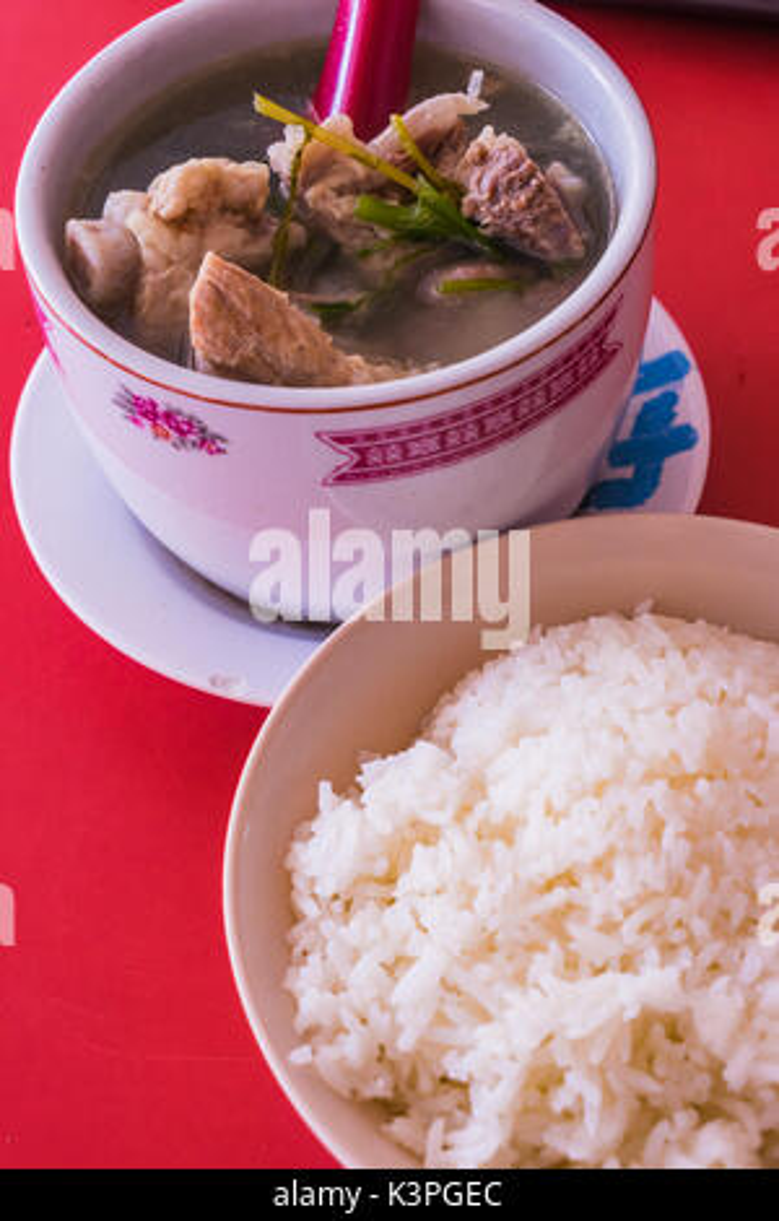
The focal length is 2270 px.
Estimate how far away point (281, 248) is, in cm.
44.6
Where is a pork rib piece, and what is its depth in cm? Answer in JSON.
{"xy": [172, 242], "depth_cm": 43.6}
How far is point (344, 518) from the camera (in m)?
0.425
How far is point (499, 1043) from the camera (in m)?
0.401
